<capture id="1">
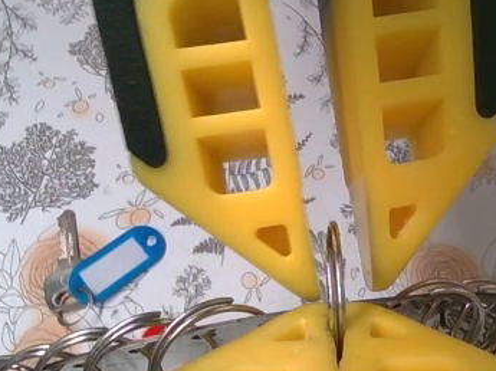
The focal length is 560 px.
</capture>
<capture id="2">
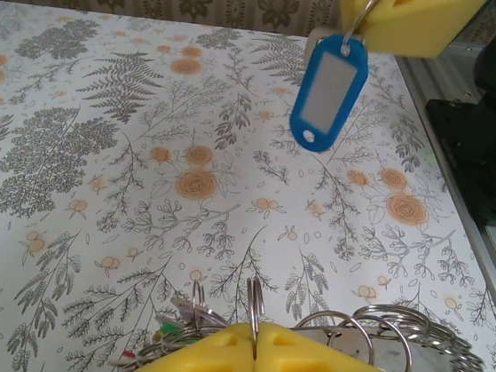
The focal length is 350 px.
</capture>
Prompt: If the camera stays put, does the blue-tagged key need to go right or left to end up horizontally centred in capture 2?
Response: left

